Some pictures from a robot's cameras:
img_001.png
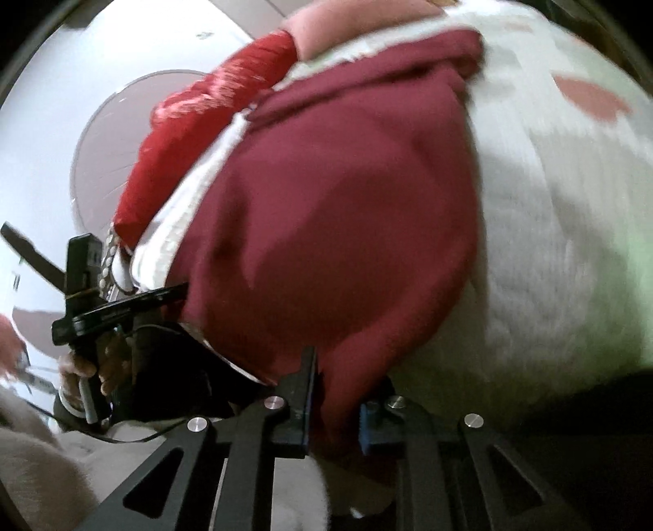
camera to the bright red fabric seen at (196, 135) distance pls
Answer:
18.9 inches.
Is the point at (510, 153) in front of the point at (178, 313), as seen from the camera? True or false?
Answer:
True.
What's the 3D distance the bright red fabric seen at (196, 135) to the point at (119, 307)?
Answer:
20.5 inches.
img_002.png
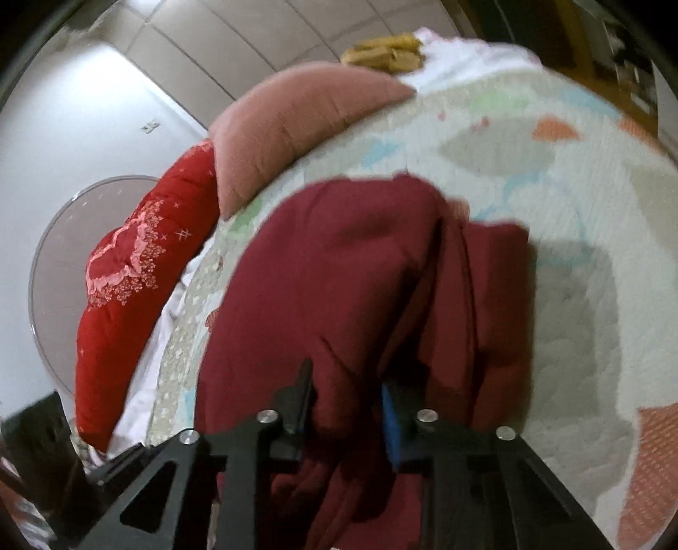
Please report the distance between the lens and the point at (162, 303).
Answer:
18.5 inches.
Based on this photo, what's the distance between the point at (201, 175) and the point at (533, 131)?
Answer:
25.9 inches.
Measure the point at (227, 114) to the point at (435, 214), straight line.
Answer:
22.8 inches.
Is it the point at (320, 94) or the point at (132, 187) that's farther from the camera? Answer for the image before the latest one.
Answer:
The point at (132, 187).
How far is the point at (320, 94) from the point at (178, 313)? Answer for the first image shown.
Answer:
12.6 inches.
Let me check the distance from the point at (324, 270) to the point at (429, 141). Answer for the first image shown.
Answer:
4.3 inches.
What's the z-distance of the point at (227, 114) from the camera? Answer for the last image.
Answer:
17.5 inches.
